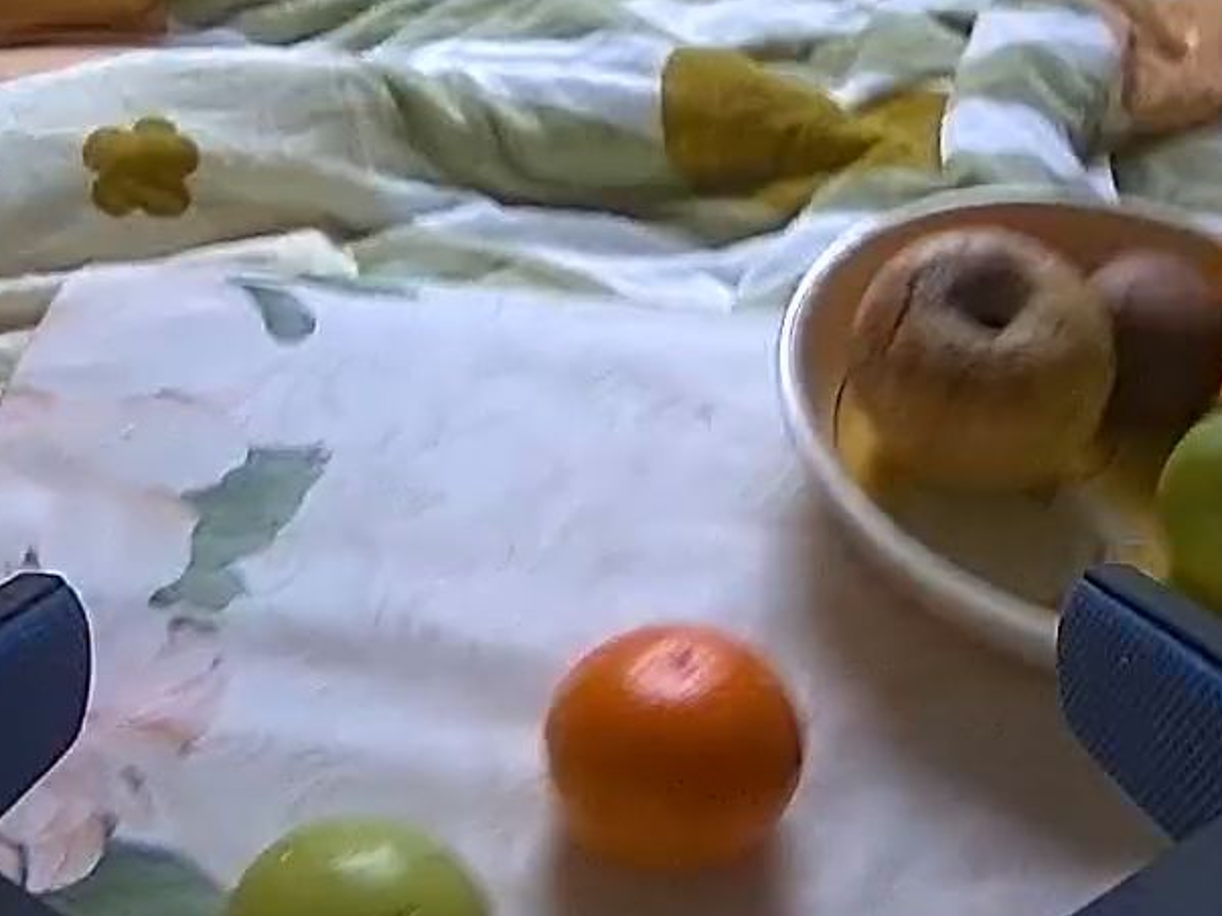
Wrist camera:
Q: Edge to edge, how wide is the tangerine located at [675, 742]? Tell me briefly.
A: Something like 53 mm.
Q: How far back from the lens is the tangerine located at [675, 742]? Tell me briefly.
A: It's 297 mm away.
